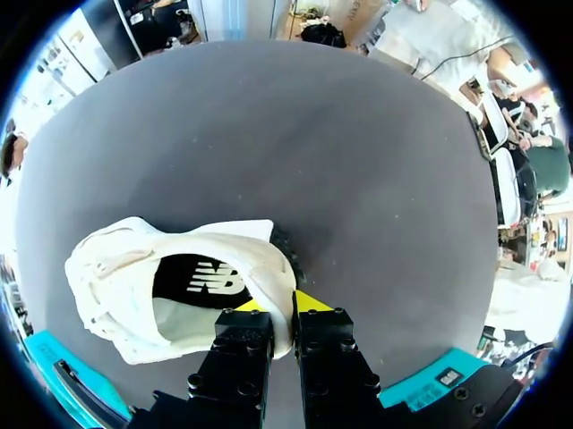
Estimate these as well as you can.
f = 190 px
Out of the shoe seen at (179, 286) and the spot at pixel (366, 256), closest to the camera is the shoe seen at (179, 286).
The range from the camera to the spot at pixel (260, 148) is 20.6 centimetres.
The z-distance from the camera to the spot at pixel (419, 267) is 22.3 centimetres.
In this image, the depth of the spot at pixel (152, 179) is roughly 18.7 centimetres.
